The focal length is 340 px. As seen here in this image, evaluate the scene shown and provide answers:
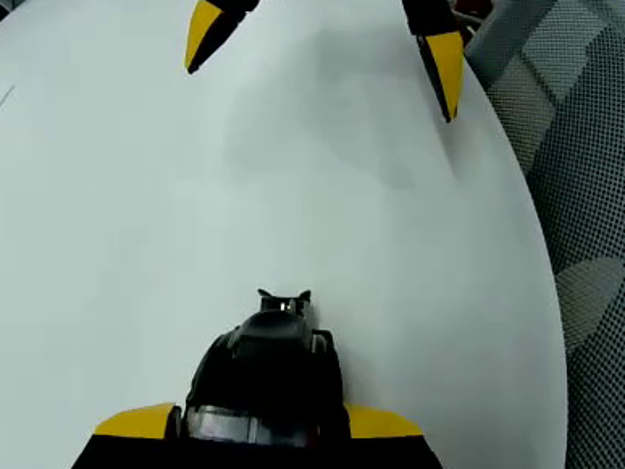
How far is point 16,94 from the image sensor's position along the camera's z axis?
31.5 centimetres

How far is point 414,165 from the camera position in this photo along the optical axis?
0.223m

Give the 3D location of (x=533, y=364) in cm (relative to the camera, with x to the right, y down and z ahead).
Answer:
(13.3, 7.3, 16.0)

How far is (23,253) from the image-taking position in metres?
0.192

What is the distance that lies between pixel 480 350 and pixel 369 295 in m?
0.072

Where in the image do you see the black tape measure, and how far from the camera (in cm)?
(264, 408), 7.5 cm

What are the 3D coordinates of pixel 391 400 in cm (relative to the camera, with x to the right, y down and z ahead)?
(4.2, 8.2, 15.5)

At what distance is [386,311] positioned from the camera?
17.7cm

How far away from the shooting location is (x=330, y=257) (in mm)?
192

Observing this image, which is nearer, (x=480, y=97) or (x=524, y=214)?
(x=524, y=214)

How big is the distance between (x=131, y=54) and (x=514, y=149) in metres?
0.407

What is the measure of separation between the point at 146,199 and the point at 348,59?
0.214m

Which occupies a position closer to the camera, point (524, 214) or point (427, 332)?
point (427, 332)

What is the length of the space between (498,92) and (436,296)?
0.699ft

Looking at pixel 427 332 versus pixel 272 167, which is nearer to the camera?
pixel 427 332

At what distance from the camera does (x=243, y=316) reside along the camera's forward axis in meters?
0.176

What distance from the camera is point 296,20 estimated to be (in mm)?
328

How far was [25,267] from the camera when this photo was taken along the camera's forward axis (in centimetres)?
18.7
